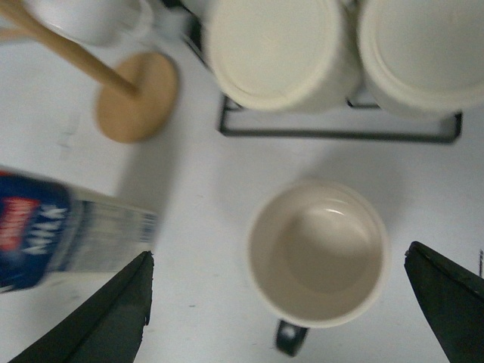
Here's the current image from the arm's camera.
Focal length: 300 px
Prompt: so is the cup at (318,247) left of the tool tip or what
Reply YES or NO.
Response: NO.

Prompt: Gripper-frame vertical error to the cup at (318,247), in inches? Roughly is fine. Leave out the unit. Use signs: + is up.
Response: -5

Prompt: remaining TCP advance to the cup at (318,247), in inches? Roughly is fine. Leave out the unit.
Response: 5

